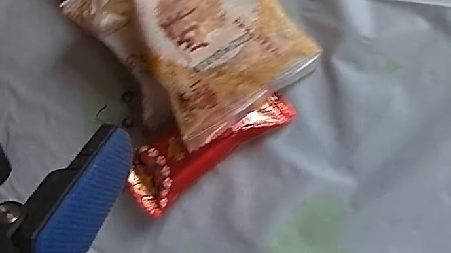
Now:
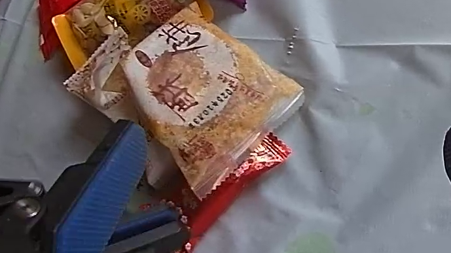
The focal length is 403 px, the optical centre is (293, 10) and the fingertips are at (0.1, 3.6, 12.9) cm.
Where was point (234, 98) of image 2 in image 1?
[248, 47]
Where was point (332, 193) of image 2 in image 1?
[348, 153]
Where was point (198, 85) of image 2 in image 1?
[212, 24]
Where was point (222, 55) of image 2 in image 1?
out of view
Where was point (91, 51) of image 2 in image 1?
out of view
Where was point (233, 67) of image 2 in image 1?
[253, 12]
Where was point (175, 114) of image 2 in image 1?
[181, 52]
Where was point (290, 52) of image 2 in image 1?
out of view
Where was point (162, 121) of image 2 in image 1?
[164, 58]
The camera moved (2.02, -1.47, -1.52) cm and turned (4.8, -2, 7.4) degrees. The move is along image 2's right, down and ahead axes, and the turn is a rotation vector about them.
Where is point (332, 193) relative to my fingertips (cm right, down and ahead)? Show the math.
Same point in image 1: (348, 153)
Lens distortion: large, but it has little effect on this depth
Corrected for the turn = (348, 153) rotated by (-4.8, 2, -7.4) degrees = (385, 184)
Shift in x = 385 - 332 = 53 px
Pixels from centre = 385 - 293 = 92 px
Depth = (focal length * move right - pixels from centre * move ahead) / shift = (403 * 2.02 - 92 * (-1.52)) / 53 = (814.06 - (-139.84)) / 53 = 953.9 / 53 = 18.0 cm
Right of the camera: about 1.9 cm
Down from the camera: about 8.9 cm
Offset = (right, down, depth) - fingertips = (1.9, 8.9, 18.0) - (0.1, 3.6, 12.9) = (1.8, 5.3, 5.1) cm
Between the fingers? no
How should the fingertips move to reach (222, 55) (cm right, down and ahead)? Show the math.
Same point in image 1: out of view, so can't triangulate
Depth by eye: about 19.9 cm
Right of the camera = (x - centre x) * depth / focal length = (222 - 293) * 19.9 / 403 = -3.5 cm
Down from the camera = (y - centre y) * depth / focal length = (55 - 10) * 19.9 / 403 = 2.2 cm
Offset = (right, down, depth) - fingertips = (-3.5, 2.2, 19.9) - (0.1, 3.6, 12.9) = (-3.6, -1.4, 7.0) cm
Between the fingers? no
